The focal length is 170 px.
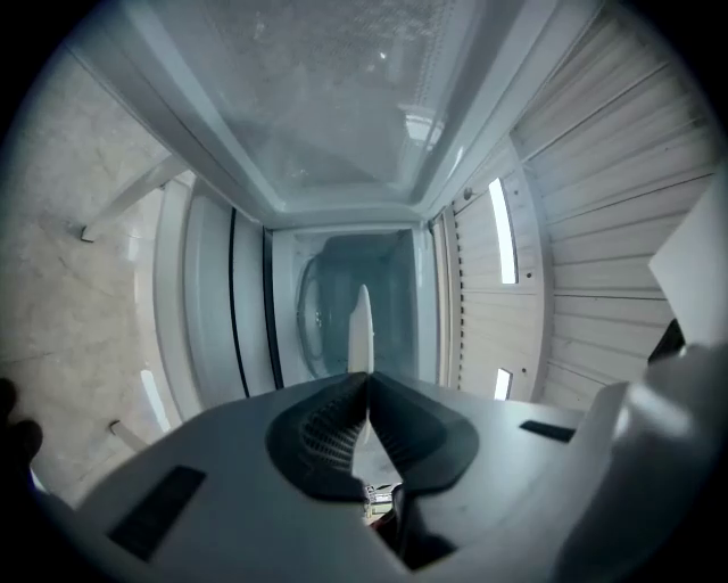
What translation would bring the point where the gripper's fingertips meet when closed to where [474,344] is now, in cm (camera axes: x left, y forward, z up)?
(-180.0, 236.2, -86.9)

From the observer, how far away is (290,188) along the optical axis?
0.475ft

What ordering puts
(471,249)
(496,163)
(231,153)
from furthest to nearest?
(471,249)
(496,163)
(231,153)

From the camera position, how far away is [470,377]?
2525 millimetres

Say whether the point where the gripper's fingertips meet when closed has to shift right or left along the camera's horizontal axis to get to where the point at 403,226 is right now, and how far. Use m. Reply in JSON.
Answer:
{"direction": "right", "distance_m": 0.042}

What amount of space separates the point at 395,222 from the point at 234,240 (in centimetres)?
19.8

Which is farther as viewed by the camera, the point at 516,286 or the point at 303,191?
the point at 516,286

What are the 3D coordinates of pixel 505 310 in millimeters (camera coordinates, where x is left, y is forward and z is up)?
(-1800, 1831, -279)

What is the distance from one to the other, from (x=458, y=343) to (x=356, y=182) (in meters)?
3.416

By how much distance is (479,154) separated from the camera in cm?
9.5

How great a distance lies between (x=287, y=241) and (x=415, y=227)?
17.0 cm

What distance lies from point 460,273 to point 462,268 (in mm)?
119

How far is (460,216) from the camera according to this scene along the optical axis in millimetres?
2691

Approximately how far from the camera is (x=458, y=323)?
286.7 centimetres

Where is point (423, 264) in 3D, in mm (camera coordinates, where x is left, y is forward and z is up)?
(-76, 214, 31)

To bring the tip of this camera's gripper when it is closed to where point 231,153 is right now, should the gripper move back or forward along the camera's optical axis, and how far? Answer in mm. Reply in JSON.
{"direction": "back", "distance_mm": 26}

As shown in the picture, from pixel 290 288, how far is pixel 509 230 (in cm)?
197.0

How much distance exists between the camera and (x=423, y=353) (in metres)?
0.208

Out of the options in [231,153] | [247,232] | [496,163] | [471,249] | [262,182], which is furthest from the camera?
[471,249]

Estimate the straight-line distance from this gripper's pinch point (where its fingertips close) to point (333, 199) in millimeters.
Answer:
163

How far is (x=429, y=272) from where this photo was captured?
213 millimetres

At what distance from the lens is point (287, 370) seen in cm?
20.4

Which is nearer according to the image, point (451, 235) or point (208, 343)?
point (208, 343)

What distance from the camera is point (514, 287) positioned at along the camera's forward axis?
1676mm

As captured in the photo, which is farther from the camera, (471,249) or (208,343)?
(471,249)

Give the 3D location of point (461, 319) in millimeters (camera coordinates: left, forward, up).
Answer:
(-1757, 2871, -564)

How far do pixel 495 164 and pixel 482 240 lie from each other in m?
1.088
